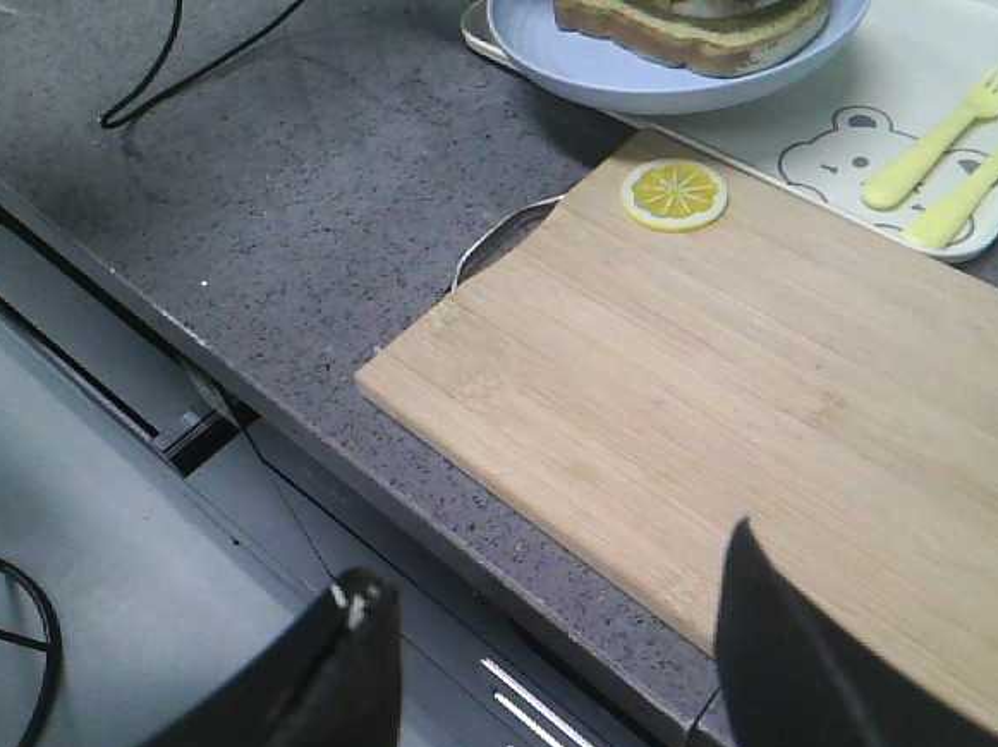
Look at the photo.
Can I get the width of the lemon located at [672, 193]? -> 58 millimetres
